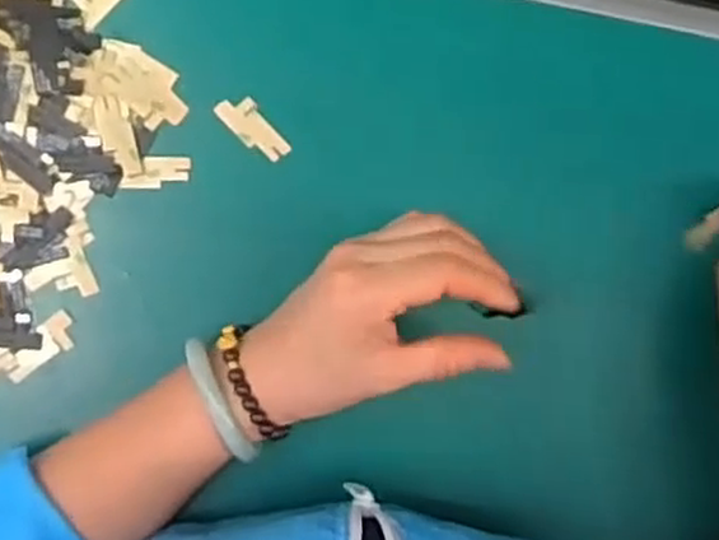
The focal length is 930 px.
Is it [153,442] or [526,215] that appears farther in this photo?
[526,215]

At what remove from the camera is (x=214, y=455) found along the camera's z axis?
1.397 ft

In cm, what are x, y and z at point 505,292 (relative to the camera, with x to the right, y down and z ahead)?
(6.2, 0.9, 39.4)

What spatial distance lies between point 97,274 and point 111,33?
0.119m

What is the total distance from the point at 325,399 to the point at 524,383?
15.0cm

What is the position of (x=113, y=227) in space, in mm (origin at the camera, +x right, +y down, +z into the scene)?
(-121, -21, 466)

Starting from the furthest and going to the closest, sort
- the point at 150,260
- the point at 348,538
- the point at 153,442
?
the point at 150,260 → the point at 153,442 → the point at 348,538

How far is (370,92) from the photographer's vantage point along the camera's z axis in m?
0.486

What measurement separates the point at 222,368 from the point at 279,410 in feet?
0.104

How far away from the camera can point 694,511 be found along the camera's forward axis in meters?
0.500

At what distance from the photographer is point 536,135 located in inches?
19.60

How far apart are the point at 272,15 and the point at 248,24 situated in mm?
13

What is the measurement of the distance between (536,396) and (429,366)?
0.440 ft

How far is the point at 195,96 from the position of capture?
1.541ft

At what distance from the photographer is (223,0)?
18.55 inches

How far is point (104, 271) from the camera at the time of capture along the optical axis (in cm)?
46.6

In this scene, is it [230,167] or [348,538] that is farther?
[230,167]

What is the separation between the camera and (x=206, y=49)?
472 millimetres

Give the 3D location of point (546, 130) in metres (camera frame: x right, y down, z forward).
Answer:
(0.100, -0.075, 0.497)

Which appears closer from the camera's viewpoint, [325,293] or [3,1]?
[325,293]

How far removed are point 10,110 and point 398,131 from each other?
19.1cm

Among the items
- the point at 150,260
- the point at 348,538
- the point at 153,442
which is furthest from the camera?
the point at 150,260

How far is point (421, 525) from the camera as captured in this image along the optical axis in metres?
0.372
